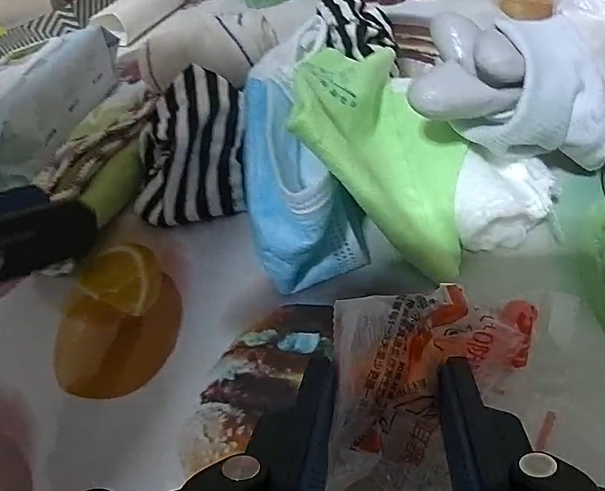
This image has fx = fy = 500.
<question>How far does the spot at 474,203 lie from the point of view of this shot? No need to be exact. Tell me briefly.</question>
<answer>16 centimetres from the camera.</answer>
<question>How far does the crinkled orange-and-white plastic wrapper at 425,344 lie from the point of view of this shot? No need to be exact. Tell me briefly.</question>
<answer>11 centimetres from the camera.</answer>
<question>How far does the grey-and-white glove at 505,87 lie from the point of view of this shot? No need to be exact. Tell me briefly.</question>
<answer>14 centimetres from the camera.</answer>
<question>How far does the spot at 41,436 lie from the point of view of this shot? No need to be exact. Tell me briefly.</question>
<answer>17 centimetres from the camera.</answer>
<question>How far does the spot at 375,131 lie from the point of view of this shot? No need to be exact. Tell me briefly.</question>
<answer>18 centimetres from the camera.</answer>
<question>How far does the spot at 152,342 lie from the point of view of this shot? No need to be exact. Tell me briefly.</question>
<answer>18 centimetres from the camera.</answer>
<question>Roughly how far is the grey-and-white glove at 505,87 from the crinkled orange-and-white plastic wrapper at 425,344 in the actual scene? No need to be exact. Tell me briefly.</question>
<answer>9 centimetres or so.</answer>
